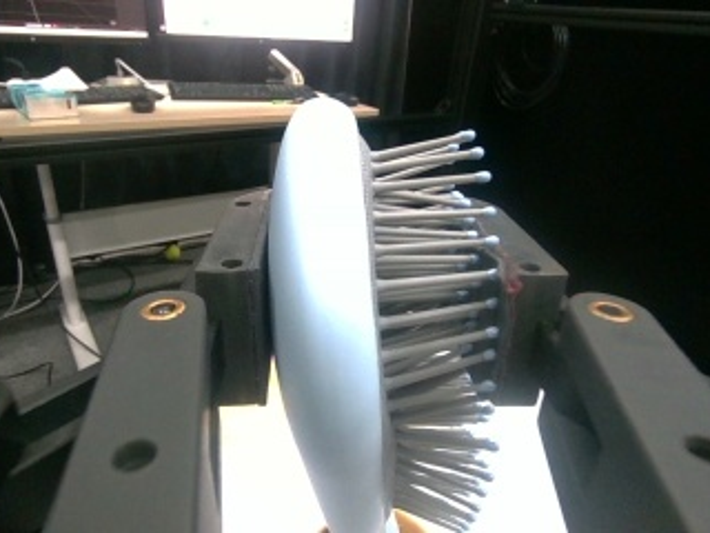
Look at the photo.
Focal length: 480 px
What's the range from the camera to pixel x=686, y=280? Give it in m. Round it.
1.11

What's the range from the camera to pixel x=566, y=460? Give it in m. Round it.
0.08

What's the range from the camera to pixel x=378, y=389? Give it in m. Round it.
0.08

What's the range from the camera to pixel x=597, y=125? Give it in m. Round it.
1.22

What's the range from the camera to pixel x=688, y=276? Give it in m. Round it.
1.10

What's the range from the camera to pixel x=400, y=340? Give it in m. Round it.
0.10

